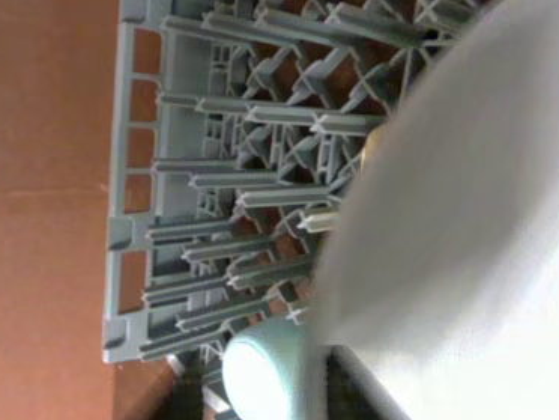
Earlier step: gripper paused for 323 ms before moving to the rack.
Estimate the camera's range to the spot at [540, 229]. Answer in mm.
144
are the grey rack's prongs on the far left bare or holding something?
bare
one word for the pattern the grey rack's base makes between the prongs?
lattice
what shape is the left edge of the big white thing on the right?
smoothly curved
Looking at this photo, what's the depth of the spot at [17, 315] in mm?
554
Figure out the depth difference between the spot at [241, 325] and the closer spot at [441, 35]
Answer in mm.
144
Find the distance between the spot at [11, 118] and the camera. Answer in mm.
492
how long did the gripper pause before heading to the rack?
It paused for 323 ms.
